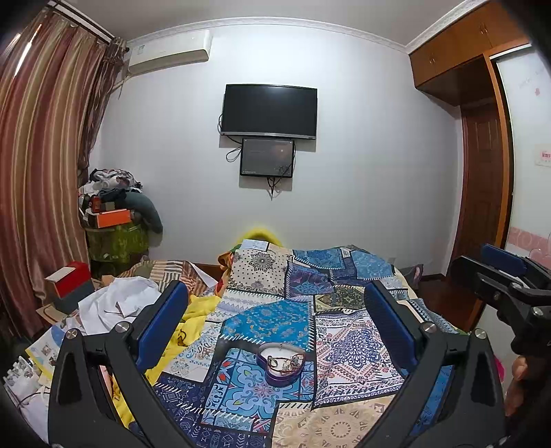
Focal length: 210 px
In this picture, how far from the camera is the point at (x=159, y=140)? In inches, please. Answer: 60.0 inches
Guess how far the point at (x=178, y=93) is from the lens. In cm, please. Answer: 145.2 centimetres
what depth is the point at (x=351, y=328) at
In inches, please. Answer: 17.7 inches
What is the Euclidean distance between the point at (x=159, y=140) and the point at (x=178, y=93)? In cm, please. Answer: 45.0 centimetres
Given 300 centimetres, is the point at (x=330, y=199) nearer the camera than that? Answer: yes
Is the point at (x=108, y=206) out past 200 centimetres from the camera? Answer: no
